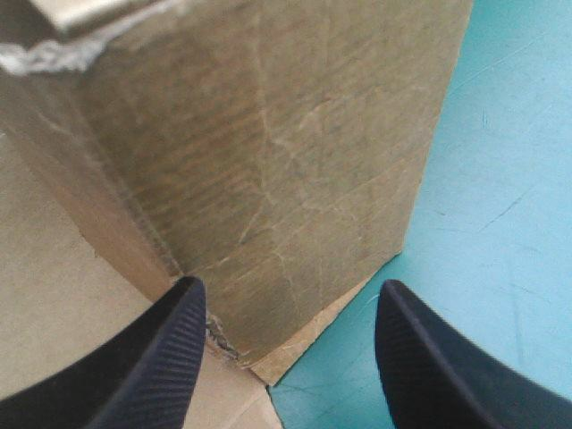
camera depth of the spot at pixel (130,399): 3 inches
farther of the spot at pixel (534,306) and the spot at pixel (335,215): the spot at pixel (534,306)
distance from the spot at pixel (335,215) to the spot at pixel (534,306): 5 inches
